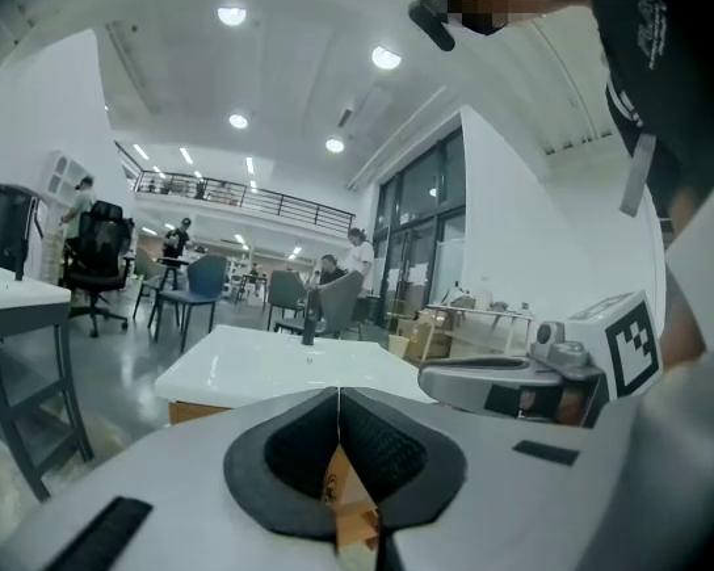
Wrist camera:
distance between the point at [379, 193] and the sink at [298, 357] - 22.4 ft
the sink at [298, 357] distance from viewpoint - 1.6 ft
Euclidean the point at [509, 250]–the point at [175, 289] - 12.9 ft
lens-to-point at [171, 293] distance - 4.2 ft
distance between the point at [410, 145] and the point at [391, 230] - 7.6 ft
